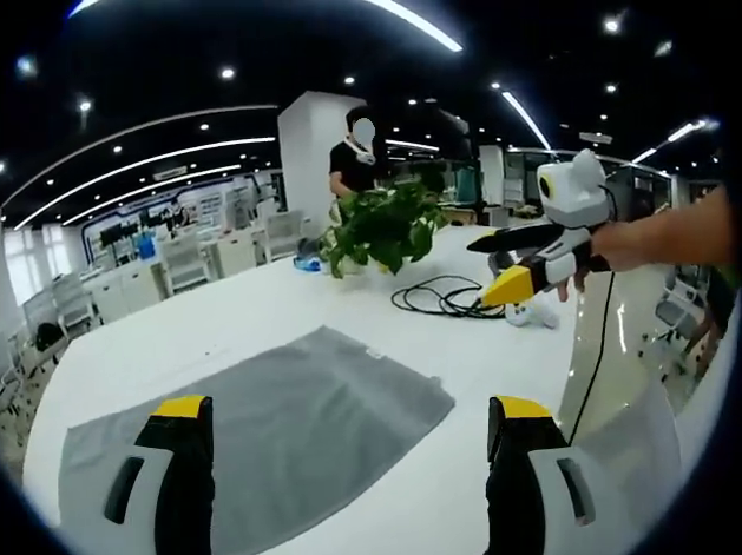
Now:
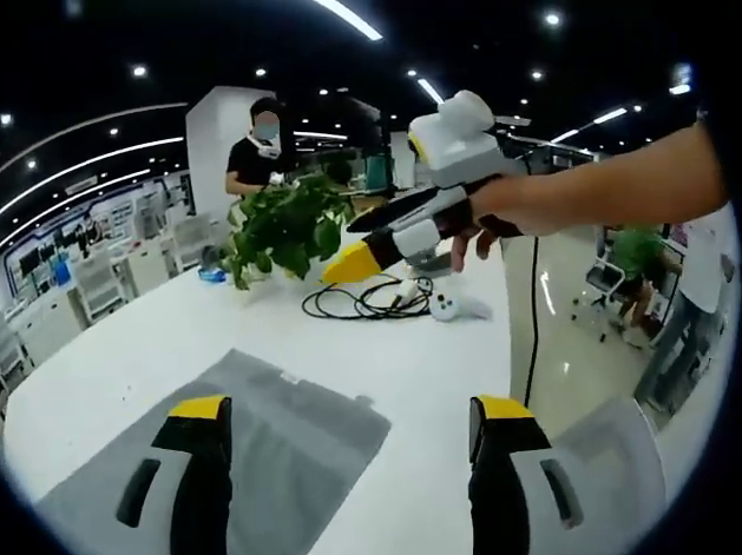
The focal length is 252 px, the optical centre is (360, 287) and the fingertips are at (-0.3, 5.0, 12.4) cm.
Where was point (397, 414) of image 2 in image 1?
[462, 396]
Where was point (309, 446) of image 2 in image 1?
[380, 409]
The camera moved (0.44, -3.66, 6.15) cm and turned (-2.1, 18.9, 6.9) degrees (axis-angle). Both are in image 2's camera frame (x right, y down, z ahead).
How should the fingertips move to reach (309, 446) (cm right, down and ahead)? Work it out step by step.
Same point in image 1: (380, 409)
Lens distortion: too large to triangulate
Depth by eye: about 26.7 cm
Right of the camera: about -6.4 cm
Down from the camera: about 20.0 cm
From the fingertips = (right, down, depth) - fingertips = (-6.4, 20.0, 26.7) - (-0.3, 5.0, 12.4) = (-6.1, 15.0, 14.3) cm
Between the fingers? no
